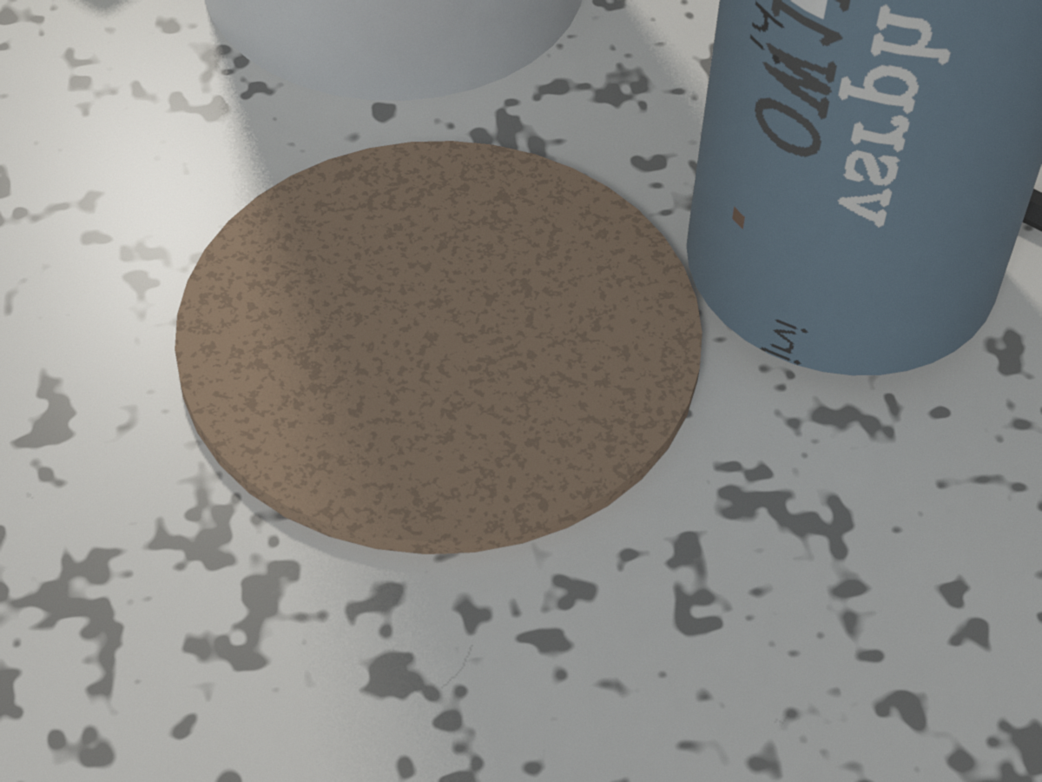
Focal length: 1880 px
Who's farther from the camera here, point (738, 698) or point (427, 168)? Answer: point (427, 168)
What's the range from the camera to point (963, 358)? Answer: 0.36 m
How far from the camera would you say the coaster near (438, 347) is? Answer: 0.36 m
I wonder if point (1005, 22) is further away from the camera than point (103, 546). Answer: nope
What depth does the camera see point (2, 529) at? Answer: 0.33 m
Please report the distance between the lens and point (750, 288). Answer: 0.34 m
